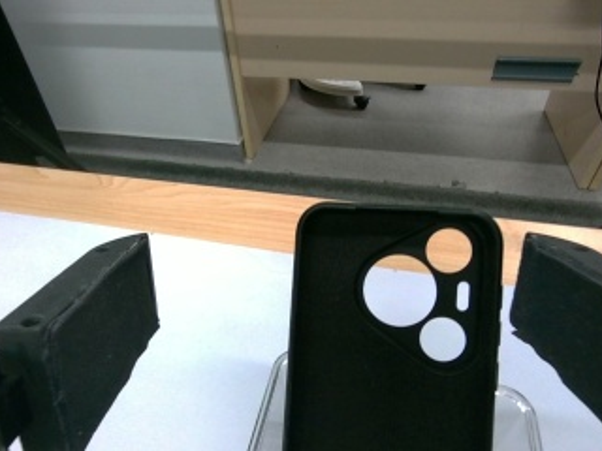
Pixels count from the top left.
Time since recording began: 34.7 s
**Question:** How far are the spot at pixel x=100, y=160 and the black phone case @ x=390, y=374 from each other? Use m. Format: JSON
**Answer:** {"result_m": 1.73}

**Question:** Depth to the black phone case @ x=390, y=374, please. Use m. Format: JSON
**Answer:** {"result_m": 0.16}

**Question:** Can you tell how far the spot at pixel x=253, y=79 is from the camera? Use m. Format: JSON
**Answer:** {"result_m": 1.48}

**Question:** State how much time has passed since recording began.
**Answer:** 34.7 seconds have passed since recording began.

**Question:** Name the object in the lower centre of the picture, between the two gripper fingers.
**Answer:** A black phone case

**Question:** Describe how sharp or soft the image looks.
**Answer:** Slightly soft and low resolution

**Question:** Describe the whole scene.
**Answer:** A black phone case with camera cutouts stands upright on a white surface, with a clear plastic object behind its lower part. Dark gripper fingers come in from the left and right edges. Beyond the table's wood-coloured edge are grey carpet, beige furniture panels and part of a wheeled chair base.

